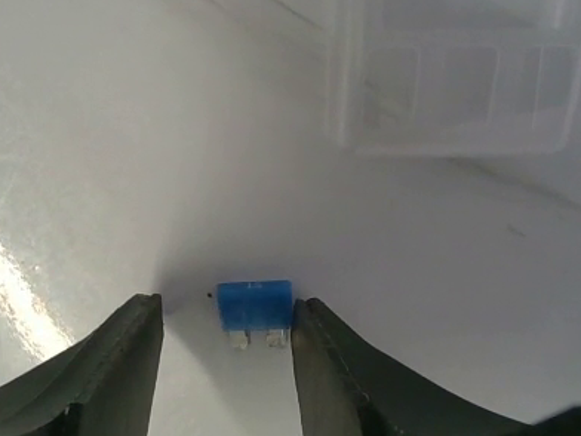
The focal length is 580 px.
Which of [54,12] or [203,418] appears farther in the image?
[203,418]

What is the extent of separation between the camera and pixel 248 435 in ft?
0.534

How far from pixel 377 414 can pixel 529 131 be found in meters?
0.094

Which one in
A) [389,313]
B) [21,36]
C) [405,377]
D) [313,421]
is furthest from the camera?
[389,313]

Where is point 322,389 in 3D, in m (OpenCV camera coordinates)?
(0.005, 0.030, 0.102)

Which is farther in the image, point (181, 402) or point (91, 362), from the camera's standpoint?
point (181, 402)

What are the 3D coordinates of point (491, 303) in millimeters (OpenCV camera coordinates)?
(52, 22, 155)

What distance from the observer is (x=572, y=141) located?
0.144 meters

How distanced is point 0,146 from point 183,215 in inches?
1.91

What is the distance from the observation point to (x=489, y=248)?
0.151 metres

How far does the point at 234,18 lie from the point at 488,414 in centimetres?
9.9

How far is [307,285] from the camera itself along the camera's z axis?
0.497 feet

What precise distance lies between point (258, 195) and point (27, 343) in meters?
0.076

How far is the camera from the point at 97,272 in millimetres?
148

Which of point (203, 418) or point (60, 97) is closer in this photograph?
point (60, 97)

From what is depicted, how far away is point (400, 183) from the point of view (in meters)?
0.146

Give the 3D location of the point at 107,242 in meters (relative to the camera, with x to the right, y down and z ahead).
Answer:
(-0.047, 0.006, 0.146)

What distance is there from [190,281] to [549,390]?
101mm

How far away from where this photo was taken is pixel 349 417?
0.081 m

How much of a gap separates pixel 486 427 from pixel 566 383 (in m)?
0.104

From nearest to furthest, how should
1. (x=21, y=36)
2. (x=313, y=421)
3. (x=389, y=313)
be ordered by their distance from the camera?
(x=313, y=421), (x=21, y=36), (x=389, y=313)

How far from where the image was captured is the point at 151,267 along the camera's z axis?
14.9cm

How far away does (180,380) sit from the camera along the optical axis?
15.7 cm
